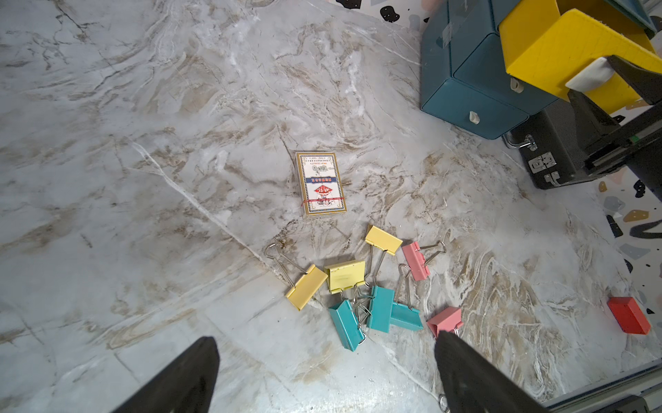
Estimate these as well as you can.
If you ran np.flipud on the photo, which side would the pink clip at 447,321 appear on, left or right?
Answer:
Right.
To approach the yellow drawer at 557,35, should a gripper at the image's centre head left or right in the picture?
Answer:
Right.
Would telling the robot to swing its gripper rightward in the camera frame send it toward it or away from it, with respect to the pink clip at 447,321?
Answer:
Toward it.
